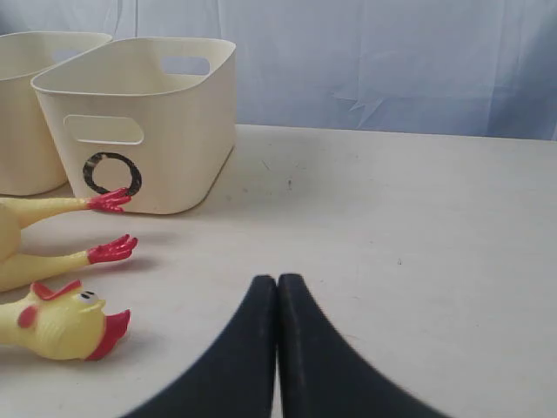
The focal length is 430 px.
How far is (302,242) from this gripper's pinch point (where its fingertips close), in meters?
0.315

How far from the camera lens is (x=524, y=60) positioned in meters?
0.676

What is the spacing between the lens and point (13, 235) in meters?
0.395

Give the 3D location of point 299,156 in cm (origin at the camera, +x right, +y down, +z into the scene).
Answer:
(3.2, -4.9, 60.1)

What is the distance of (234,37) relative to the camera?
0.760 meters

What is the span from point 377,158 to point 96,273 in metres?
0.381

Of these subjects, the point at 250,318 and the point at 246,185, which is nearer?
the point at 250,318

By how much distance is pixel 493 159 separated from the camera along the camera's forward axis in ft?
1.900

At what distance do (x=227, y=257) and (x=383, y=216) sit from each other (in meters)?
0.178

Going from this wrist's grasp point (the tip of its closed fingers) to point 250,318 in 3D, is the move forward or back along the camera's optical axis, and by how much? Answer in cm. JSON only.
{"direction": "back", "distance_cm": 2.9}

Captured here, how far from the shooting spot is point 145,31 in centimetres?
79.4

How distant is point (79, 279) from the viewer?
0.393 meters

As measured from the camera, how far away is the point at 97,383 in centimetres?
30.3

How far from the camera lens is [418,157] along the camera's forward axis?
0.591 metres

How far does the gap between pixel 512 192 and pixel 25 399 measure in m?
0.515

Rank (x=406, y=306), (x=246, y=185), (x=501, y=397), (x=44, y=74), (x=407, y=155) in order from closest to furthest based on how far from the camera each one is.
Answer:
1. (x=501, y=397)
2. (x=406, y=306)
3. (x=44, y=74)
4. (x=246, y=185)
5. (x=407, y=155)

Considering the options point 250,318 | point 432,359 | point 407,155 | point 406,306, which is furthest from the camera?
point 407,155

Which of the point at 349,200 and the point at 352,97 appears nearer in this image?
the point at 349,200

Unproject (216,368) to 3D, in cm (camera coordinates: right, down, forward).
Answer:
(-1.0, 3.0, 7.3)

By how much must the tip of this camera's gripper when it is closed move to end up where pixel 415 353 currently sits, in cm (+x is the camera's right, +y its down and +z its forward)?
(10.3, 8.8, 20.0)

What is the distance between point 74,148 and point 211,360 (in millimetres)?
411

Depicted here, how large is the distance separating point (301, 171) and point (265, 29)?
1.031ft

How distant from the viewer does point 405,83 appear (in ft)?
2.409

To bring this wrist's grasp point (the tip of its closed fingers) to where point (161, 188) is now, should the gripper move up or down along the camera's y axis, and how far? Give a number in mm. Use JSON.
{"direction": "up", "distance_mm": 34}

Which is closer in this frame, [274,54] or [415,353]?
[415,353]

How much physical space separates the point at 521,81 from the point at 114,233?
2.131 feet

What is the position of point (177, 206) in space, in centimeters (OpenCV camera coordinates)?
(-11.0, 1.7, 47.2)
